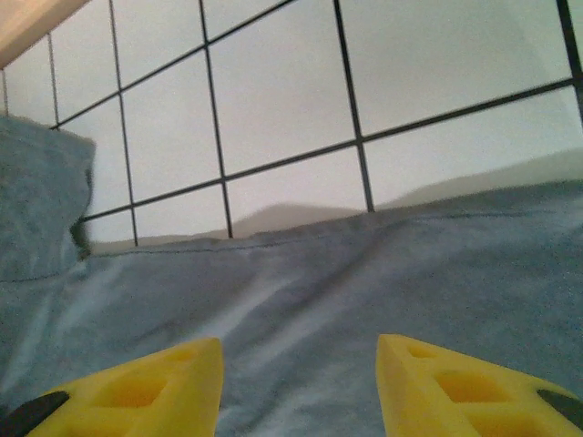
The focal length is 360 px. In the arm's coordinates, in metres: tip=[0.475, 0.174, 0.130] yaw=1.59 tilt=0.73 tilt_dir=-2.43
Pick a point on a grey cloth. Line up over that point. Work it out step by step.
Grey cloth: at (364, 291)
Where the gripper would land: (403, 299)
Offset right in the picture: about -0.021 m
Offset up in the picture: about 0.003 m
Picture right, in the arm's axes = (cos(yaw), sin(yaw)) = (cos(1.59), sin(1.59)) = (-0.019, 1.000)
Picture up, in the arm's axes = (-sin(yaw), cos(yaw)) = (-1.000, -0.019)
Move = offset right * picture right + offset up * picture up = -0.021 * (-0.019, 1.000) + 0.003 * (-1.000, -0.019) = (-0.003, -0.021) m
New position = tip + move = (0.475, 0.174) + (-0.003, -0.021) = (0.472, 0.153) m
Distance to move = sqrt((-0.003)^2 + (-0.021)^2) = 0.021 m
Lined up already (within 0.02 m)? 0.021 >= 0.02, so no
